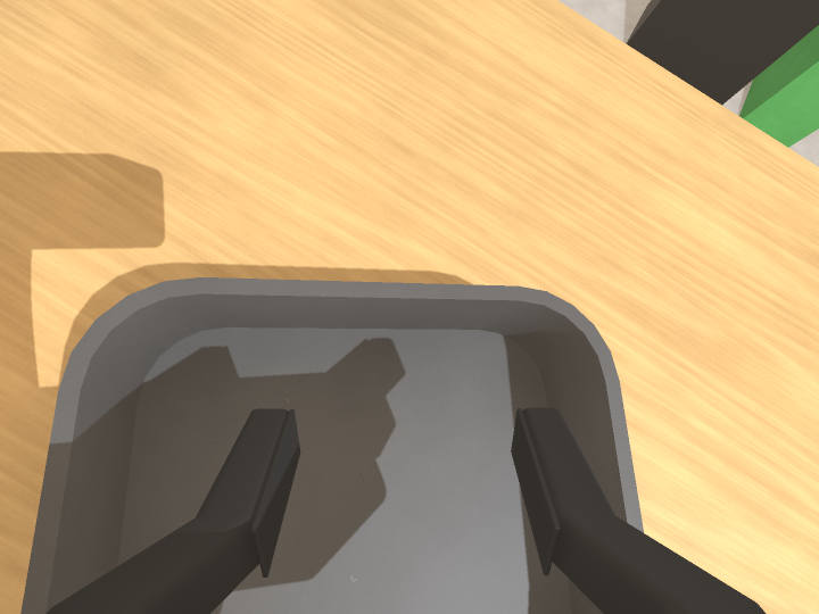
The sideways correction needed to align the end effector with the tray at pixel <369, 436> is 1.3 centimetres left.
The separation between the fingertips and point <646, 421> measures 12.6 centimetres.
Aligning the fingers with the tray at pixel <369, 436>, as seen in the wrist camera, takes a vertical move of 4.0 centimetres down.
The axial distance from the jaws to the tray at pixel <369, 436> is 3.9 centimetres.
